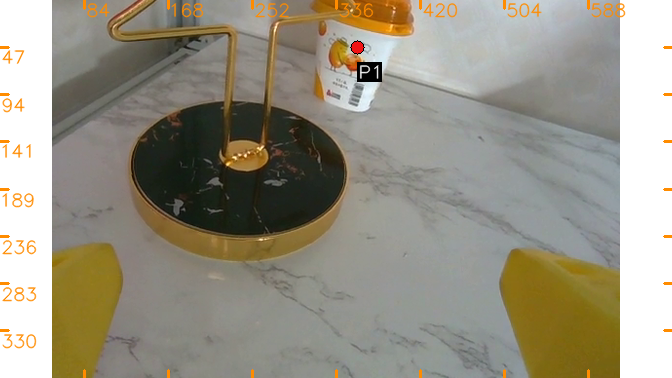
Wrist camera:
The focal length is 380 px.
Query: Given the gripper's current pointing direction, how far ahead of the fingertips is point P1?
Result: 0.279 metres
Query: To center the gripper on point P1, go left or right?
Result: right
